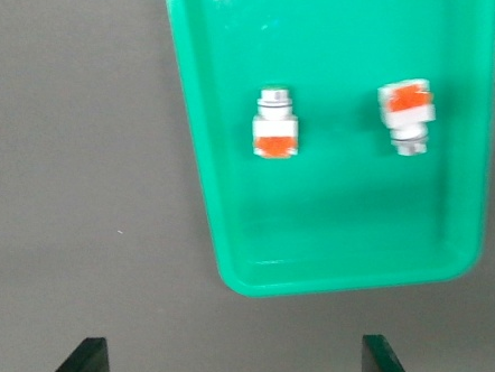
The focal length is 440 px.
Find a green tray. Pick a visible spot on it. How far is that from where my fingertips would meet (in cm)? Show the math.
Where the fingertips would meet: at (237, 364), depth: about 16.4 cm
Green tray: at (334, 14), depth: about 37.2 cm
Forward = object depth - fingertip depth = 37.2 - 16.4 = 20.8 cm
Right of the fingertips: about 7.0 cm
Down from the fingertips: about -22.3 cm
Straight-line distance = sqrt(forward^2 + right^2 + down^2) = sqrt(20.8^2 + 7.0^2 + (-22.3)^2) = 31.3 cm
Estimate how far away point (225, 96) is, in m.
0.40
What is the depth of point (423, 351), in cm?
51.8
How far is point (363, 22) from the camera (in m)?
0.37
